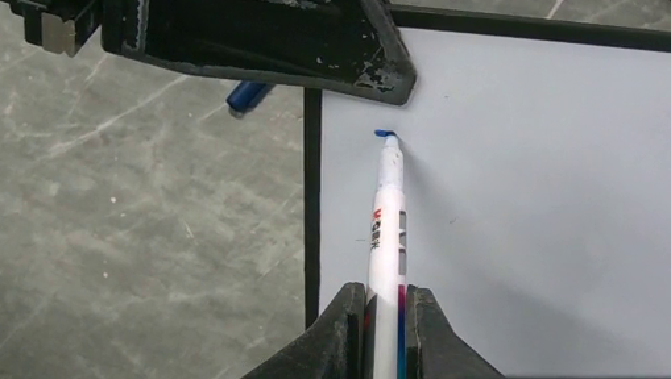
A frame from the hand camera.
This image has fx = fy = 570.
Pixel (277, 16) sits 0.17 m from the camera.
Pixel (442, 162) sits 0.21 m from the camera.
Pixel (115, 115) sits 0.37 m from the camera.
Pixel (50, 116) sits 0.37 m from the camera.
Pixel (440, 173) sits 0.21 m from the camera.
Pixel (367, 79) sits 0.18 m from the camera.
